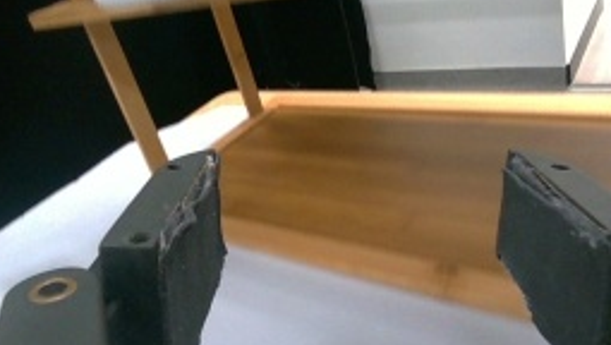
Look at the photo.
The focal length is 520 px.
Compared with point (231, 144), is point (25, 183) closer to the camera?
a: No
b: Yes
a
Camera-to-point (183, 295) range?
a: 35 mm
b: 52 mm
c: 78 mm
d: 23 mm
c
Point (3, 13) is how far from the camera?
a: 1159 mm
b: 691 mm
a
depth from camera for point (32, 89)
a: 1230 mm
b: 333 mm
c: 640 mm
a
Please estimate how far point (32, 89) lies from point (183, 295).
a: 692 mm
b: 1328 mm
b
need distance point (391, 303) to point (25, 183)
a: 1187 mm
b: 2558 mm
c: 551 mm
a
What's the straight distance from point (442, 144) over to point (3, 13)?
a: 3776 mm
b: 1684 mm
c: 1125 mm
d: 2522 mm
c
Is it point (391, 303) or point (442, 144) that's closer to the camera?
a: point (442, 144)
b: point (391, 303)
b
